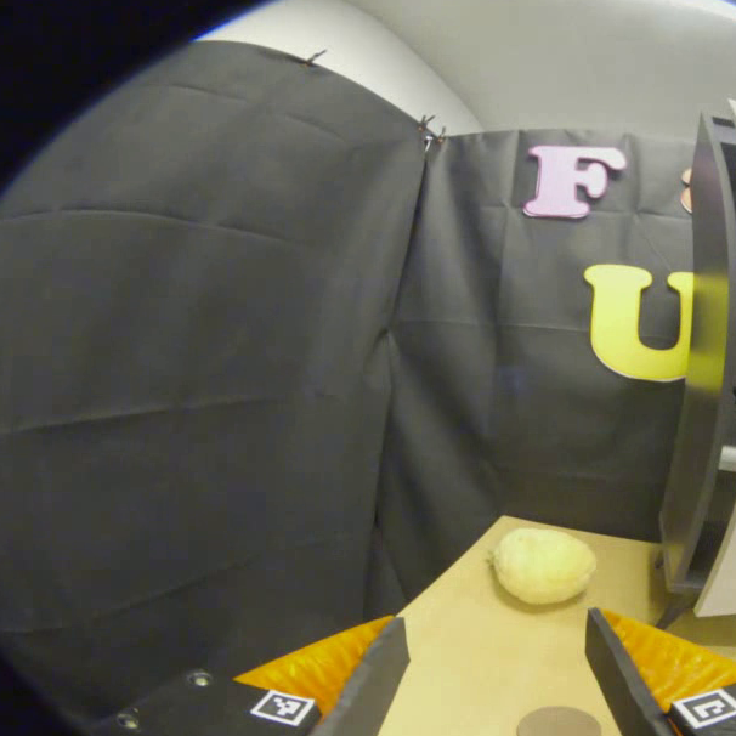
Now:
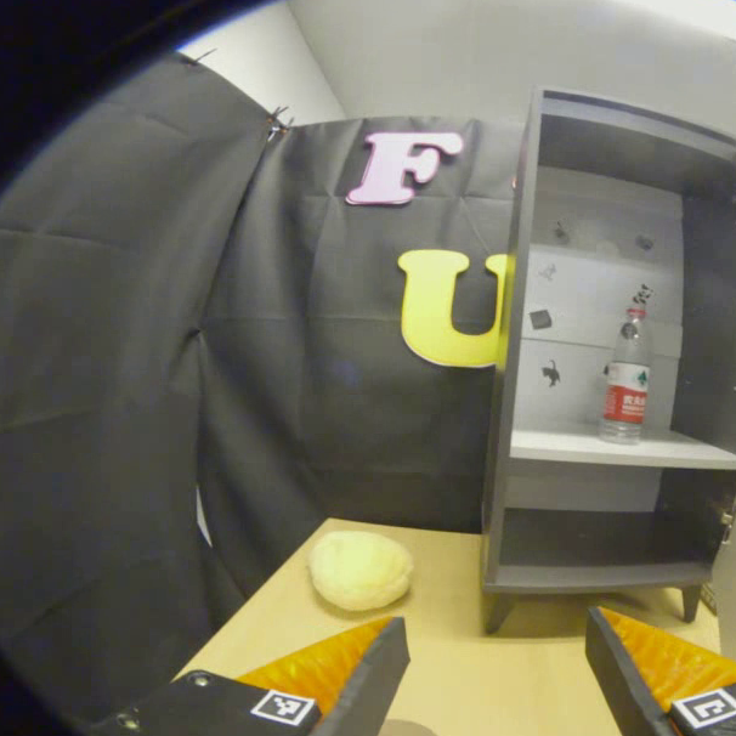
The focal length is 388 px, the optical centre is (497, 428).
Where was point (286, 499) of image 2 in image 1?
[463, 495]
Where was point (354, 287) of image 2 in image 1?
[542, 297]
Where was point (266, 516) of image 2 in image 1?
[441, 510]
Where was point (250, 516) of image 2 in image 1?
[426, 509]
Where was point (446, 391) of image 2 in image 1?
[631, 403]
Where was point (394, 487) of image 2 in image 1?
[572, 492]
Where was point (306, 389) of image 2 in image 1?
[495, 392]
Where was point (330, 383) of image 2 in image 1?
[520, 388]
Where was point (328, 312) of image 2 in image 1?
[518, 320]
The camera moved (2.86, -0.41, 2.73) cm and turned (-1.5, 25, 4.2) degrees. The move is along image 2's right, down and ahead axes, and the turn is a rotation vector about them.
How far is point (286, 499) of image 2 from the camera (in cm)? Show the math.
Same point in image 1: (463, 495)
Lens distortion: too large to triangulate
Estimated depth: about 78.3 cm
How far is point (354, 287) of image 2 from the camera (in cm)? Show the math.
Same point in image 1: (542, 297)
Lens distortion: too large to triangulate
Estimated depth: about 72.7 cm
